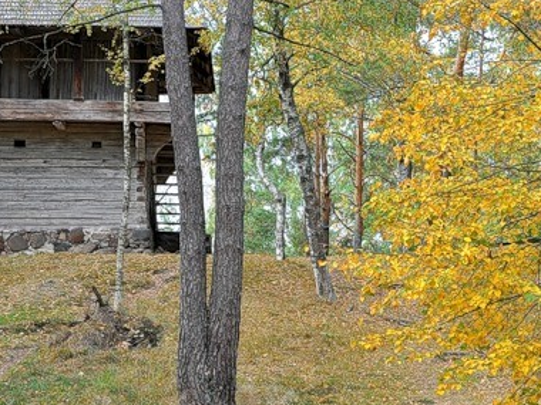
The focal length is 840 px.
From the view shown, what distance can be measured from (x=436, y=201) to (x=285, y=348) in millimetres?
10017

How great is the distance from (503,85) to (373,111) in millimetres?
19772

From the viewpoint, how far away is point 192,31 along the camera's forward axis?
2361 cm

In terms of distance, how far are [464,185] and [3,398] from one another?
8.62 meters

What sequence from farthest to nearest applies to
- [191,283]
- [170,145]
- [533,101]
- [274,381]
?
[170,145], [274,381], [191,283], [533,101]

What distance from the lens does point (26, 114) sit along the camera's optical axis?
24214 millimetres

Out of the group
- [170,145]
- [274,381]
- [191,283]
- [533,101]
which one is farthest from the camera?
[170,145]

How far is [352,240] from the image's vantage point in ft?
110

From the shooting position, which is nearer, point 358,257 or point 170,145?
point 358,257

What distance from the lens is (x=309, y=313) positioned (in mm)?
20204

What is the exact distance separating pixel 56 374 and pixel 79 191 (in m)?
12.1

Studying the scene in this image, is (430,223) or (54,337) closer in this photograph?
(430,223)

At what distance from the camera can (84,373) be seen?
1455cm

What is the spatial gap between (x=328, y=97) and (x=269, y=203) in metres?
19.7

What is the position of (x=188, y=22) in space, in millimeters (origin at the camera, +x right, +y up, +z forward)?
(-1936, 4285, 20159)

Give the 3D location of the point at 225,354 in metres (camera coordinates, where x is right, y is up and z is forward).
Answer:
(-0.62, -2.13, 11.76)

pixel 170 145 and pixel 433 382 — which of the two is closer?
pixel 433 382

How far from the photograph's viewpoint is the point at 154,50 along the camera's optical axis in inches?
1017

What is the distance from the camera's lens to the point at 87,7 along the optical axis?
2370 cm

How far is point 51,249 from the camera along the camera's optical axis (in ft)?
84.3

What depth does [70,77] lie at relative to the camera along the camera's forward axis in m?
25.7

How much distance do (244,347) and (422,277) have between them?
977 centimetres

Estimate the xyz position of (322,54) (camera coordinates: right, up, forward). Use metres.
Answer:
(1.17, 3.31, 18.92)
